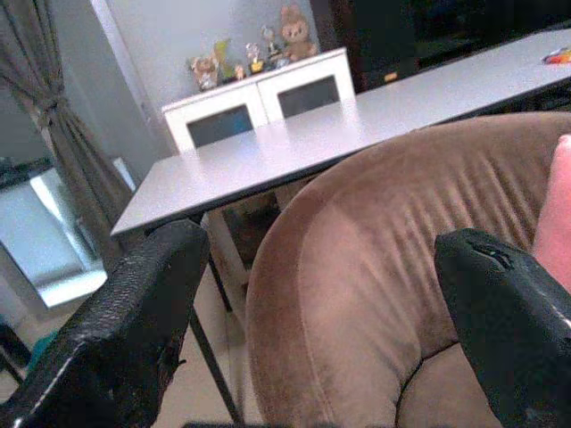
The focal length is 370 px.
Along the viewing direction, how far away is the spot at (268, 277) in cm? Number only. 53.0
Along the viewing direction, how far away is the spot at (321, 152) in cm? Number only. 81.1
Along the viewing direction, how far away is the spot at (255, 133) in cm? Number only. 124.4
